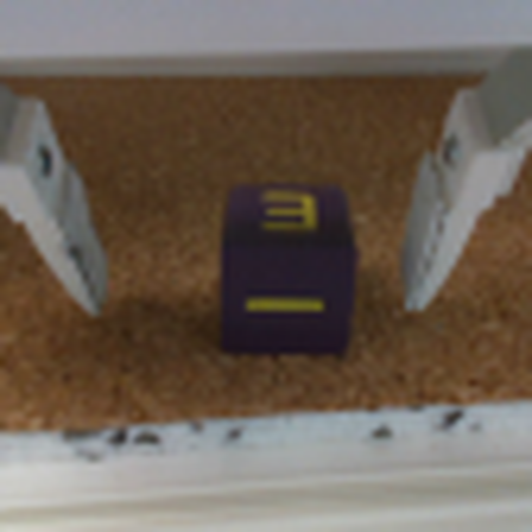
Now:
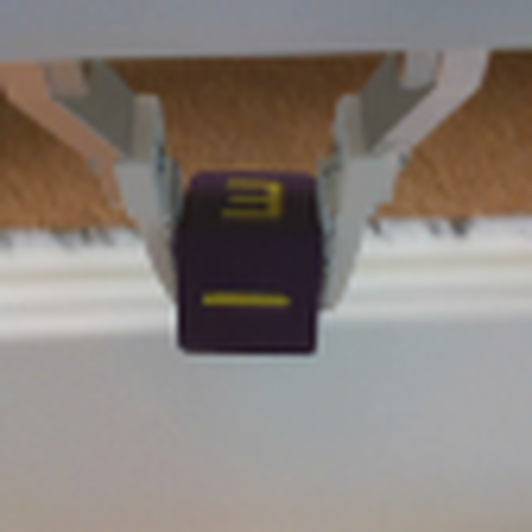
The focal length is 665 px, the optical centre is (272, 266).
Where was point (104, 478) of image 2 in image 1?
out of view
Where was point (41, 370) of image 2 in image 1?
out of view
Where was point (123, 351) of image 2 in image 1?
out of view
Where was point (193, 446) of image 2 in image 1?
out of view
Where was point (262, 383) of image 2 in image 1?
out of view
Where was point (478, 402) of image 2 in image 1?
out of view
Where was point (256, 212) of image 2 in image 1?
moved
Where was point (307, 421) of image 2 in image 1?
out of view
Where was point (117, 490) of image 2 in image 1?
out of view
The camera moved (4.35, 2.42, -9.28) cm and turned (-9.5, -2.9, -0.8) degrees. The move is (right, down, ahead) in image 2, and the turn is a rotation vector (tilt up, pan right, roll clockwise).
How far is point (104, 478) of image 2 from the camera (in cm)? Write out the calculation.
Match in image 1: out of view, so can't triangulate
Depth by eye ≈ 23.2 cm
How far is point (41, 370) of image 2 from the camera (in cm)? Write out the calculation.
Match in image 1: out of view, so can't triangulate
Depth by eye ≈ 23.6 cm
